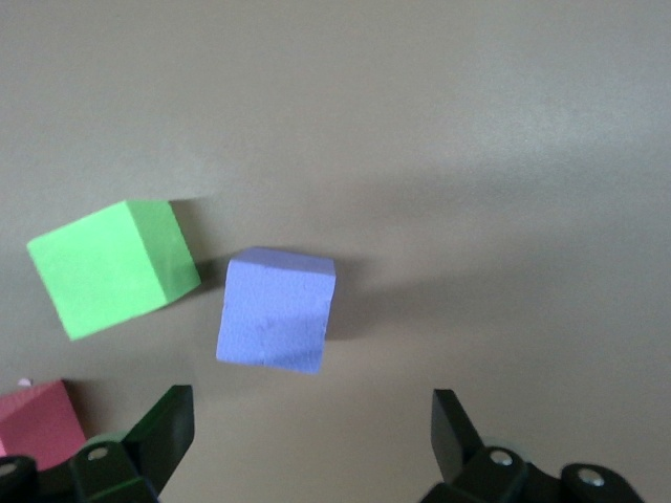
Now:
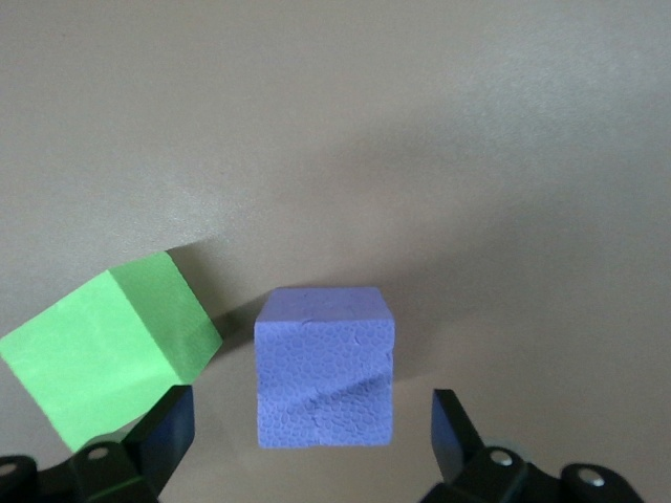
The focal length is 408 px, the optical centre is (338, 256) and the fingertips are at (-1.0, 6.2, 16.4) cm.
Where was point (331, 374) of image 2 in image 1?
[280, 310]
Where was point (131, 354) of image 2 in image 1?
[130, 270]
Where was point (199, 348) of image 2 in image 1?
[182, 280]
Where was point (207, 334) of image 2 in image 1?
[189, 273]
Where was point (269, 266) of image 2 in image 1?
[250, 228]
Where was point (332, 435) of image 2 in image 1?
[274, 359]
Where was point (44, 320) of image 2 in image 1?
[67, 230]
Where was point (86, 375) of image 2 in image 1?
[92, 279]
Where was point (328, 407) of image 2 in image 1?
[275, 336]
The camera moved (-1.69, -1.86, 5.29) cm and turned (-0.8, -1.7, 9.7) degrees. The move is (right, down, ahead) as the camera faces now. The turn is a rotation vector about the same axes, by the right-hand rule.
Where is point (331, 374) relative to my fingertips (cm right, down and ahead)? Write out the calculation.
In image 1: (280, 310)
Lens distortion: small
Without the rotation = (280, 310) rotated by (0.8, 1.7, -9.7) degrees = (302, 312)
Shift in y = 312 − 374 = -62 px
Pixels from centre = 312 − 256 = 56 px
Depth = (focal length × move down − pixels from centre × move ahead) ÷ shift = (408 × (-1.86) − 56 × 5.29) ÷ (-62) = (-758.88 − 296.24) ÷ (-62) = -1055.12 ÷ (-62) = 17.0 cm
Right of the camera = (x − centre x) × depth ÷ focal length = (331 − 338) × 17.0 ÷ 408 = -0.3 cm
Down from the camera = (y − centre y) × depth ÷ focal length = (374 − 256) × 17.0 ÷ 408 = 4.9 cm
Offset = (right, down, depth) − fingertips = (-0.3, 4.9, 17.0) − (-1.0, 6.2, 16.4) = (0.7, -1.3, 0.6) cm
Between the fingers? maybe
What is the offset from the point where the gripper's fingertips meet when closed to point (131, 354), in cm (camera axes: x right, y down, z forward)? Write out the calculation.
In image 1: (130, 270)
Lens distortion: small
Without the rotation = (130, 270) rotated by (0.8, 1.7, -9.7) degrees = (150, 297)
Shift in y = 297 − 354 = -57 px
Pixels from centre = 297 − 256 = 41 px
Depth = (focal length × move down − pixels from centre × move ahead) ÷ shift = (408 × (-1.86) − 41 × 5.29) ÷ (-57) = (-758.88 − 216.89) ÷ (-57) = -975.77 ÷ (-57) = 17.1 cm
Right of the camera ≈ -8.8 cm
Down from the camera ≈ 4.2 cm
Offset = (right, down, depth) − fingertips = (-8.8, 4.2, 17.1) − (-1.0, 6.2, 16.4) = (-7.8, -2.0, 0.7) cm
Between the fingers? no
